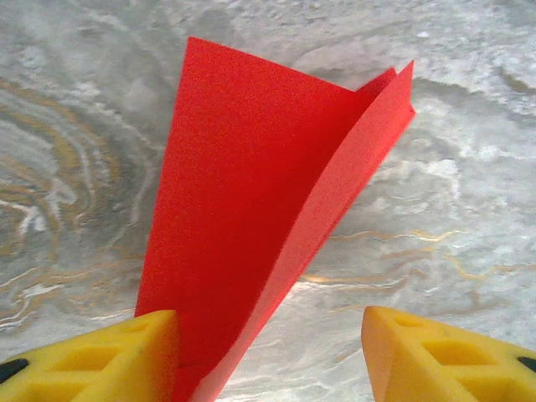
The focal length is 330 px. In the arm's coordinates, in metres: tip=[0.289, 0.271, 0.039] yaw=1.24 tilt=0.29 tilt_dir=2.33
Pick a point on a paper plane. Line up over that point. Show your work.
Paper plane: at (252, 193)
Where the gripper would land: (263, 291)
Error right in the image ≈ -0.003 m
Error up in the image ≈ 0.036 m
Image right, in the arm's axes = (cos(yaw), sin(yaw)) = (cos(1.24), sin(1.24)) = (0.325, 0.946)
Image up, in the arm's axes = (-sin(yaw), cos(yaw)) = (-0.946, 0.325)
Move = error right × image right + error up × image up = -0.003 × (0.325, 0.946) + 0.036 × (-0.946, 0.325) = (-0.035, 0.009) m
Goal = tip + move = (0.289, 0.271) + (-0.035, 0.009) = (0.254, 0.280) m
Distance to move = √((-0.035)² + 0.009²) = 0.036 m
Lined up before the move (within 0.02 m)? 0.036 ≥ 0.02, so no
